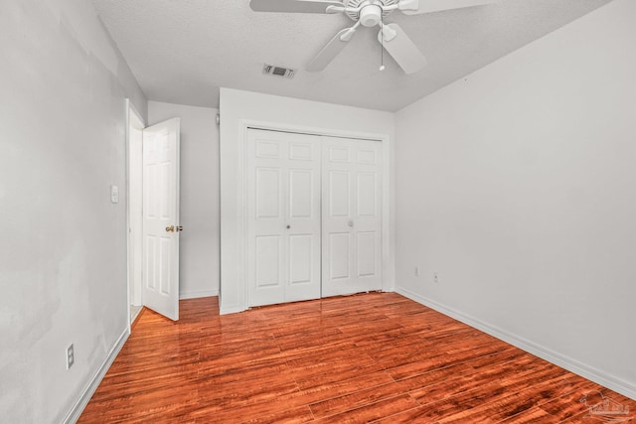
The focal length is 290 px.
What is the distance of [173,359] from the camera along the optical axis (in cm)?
220

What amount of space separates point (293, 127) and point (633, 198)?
9.70ft

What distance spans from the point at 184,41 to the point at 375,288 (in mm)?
3456

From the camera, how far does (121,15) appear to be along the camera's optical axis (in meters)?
1.97

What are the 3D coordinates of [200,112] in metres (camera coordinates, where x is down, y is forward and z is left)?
(-1.31, 3.78, 1.55)

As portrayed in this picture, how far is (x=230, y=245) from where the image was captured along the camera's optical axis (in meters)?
3.21

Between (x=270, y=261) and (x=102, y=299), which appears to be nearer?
(x=102, y=299)

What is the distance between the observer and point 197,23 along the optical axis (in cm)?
206

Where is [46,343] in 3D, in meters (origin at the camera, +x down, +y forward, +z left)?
(0.61, 1.33, 1.26)

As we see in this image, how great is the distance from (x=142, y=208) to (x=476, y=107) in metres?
3.74

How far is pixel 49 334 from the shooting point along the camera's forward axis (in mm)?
1354

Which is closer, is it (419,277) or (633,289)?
(633,289)

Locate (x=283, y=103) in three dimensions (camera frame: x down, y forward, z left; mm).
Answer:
(-1289, 3404, 408)

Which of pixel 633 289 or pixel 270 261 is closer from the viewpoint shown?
pixel 633 289

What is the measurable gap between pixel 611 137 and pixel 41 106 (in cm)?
324

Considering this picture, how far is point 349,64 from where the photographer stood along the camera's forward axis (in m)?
2.63

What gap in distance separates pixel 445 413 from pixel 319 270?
2.21 m

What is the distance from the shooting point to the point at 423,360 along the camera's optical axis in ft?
7.14

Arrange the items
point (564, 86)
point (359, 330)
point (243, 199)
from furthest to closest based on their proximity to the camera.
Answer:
point (243, 199), point (359, 330), point (564, 86)

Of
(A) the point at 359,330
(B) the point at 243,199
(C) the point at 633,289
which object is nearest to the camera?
(C) the point at 633,289

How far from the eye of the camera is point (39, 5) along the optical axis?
4.24 feet

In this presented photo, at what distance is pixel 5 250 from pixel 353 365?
6.67 feet

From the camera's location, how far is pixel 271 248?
344cm
